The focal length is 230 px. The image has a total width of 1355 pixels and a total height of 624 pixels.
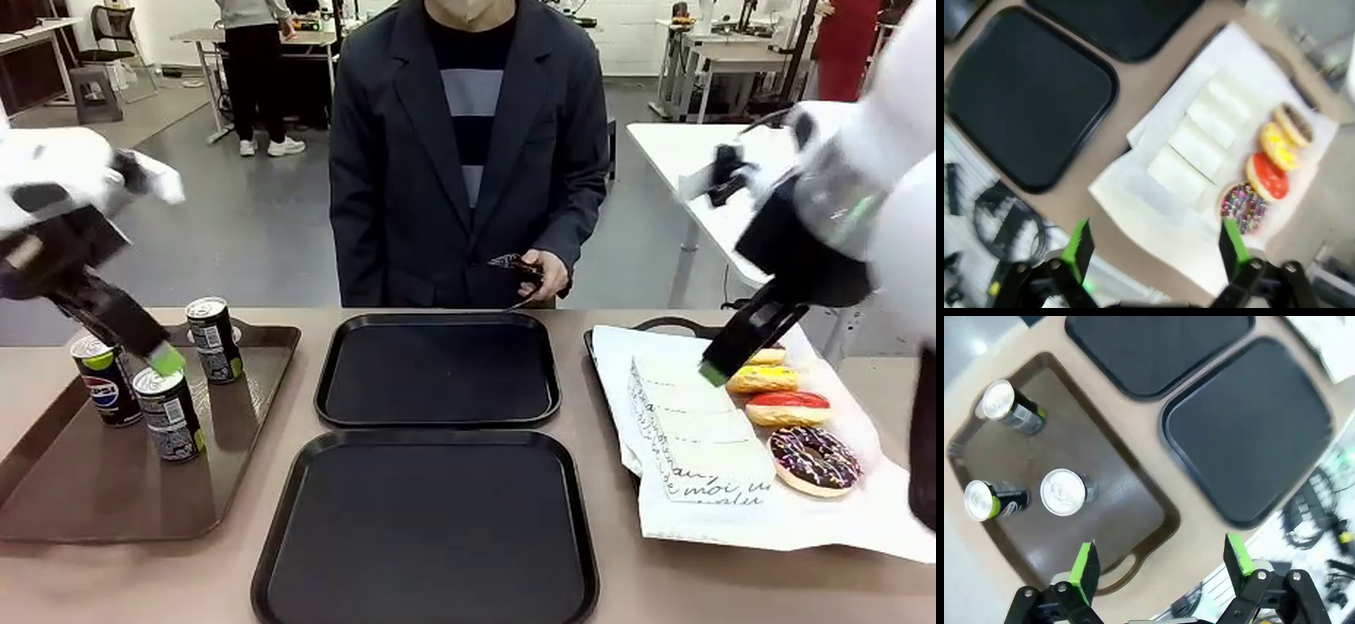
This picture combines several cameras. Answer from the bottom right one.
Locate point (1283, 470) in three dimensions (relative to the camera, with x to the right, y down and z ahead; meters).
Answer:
(0.249, -0.022, 0.400)

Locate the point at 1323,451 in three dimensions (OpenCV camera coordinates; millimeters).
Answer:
(369, -67, 408)

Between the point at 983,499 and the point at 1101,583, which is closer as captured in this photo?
the point at 983,499

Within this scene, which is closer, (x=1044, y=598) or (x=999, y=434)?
(x=1044, y=598)

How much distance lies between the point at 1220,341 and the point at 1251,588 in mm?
443

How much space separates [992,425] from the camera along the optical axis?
342 millimetres

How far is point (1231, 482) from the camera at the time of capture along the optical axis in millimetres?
387

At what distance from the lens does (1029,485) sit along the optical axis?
1.146ft

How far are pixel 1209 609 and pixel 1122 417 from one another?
1.645 ft

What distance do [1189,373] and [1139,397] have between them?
10.2 centimetres

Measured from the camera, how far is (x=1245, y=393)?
38.7 centimetres

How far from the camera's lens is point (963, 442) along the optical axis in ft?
1.084

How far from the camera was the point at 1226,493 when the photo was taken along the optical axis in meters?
0.386

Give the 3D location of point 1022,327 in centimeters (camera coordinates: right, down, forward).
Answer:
(-27.2, -31.9, 34.9)

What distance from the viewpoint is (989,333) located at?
77.1 cm

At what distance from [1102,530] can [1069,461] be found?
125 millimetres

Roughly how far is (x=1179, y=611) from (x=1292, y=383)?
57.3 centimetres

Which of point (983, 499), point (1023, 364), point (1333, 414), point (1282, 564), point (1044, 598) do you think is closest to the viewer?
point (1044, 598)

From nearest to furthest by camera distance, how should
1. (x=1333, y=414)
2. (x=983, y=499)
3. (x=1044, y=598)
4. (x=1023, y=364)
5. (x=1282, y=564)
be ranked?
(x=1044, y=598) < (x=983, y=499) < (x=1023, y=364) < (x=1333, y=414) < (x=1282, y=564)

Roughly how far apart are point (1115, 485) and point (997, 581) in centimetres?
29.8

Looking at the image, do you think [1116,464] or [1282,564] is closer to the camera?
[1116,464]

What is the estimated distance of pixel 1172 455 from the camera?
14.85 inches

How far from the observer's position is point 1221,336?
38.0 centimetres
